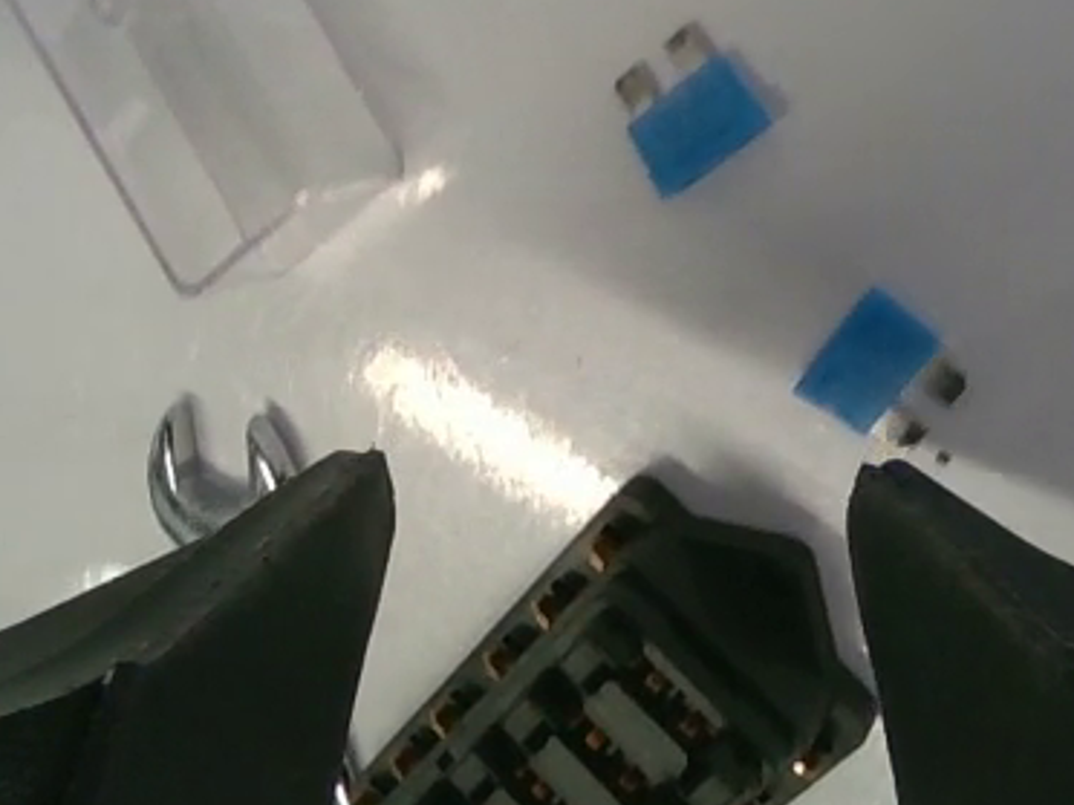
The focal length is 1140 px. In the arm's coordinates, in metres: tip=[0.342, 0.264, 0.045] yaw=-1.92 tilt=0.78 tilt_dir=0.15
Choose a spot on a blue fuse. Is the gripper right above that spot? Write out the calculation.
Blue fuse: at (694, 125)
Going straight down, the gripper lands at: (690, 419)
Gap right in the picture ≈ 0.002 m
Gap up in the picture ≈ 0.044 m
Picture right, in the arm's axes = (cos(yaw), sin(yaw)) = (cos(-1.92), sin(-1.92)) = (-0.342, -0.940)
Picture up, in the arm's axes = (-sin(yaw), cos(yaw)) = (0.940, -0.342)
Move = gap right · picture right + gap up · picture up = 0.002 · (-0.342, -0.940) + 0.044 · (0.940, -0.342) = (0.041, -0.017) m
New position = tip + move = (0.342, 0.264) + (0.041, -0.017) = (0.383, 0.247) m
Length of the move = √(0.041² + (-0.017)²) = 0.044 m
Lined up (within 0.02 m)? 0.044 ≥ 0.02, so no
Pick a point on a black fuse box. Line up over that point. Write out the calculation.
Black fuse box: at (662, 693)
Going straight down, the gripper lands at: (690, 419)
Gap right in the picture ≈ 0.004 m
Gap up in the picture ≈ -0.037 m
Picture right, in the arm's axes = (cos(yaw), sin(yaw)) = (cos(-1.92), sin(-1.92)) = (-0.342, -0.940)
Picture up, in the arm's axes = (-sin(yaw), cos(yaw)) = (0.940, -0.342)
Move = gap right · picture right + gap up · picture up = 0.004 · (-0.342, -0.940) + (-0.037) · (0.940, -0.342) = (-0.036, 0.009) m
New position = tip + move = (0.342, 0.264) + (-0.036, 0.009) = (0.306, 0.273) m
Length of the move = √((-0.036)² + 0.009²) = 0.037 m
Lined up already (within 0.02 m)? 0.037 ≥ 0.02, so no
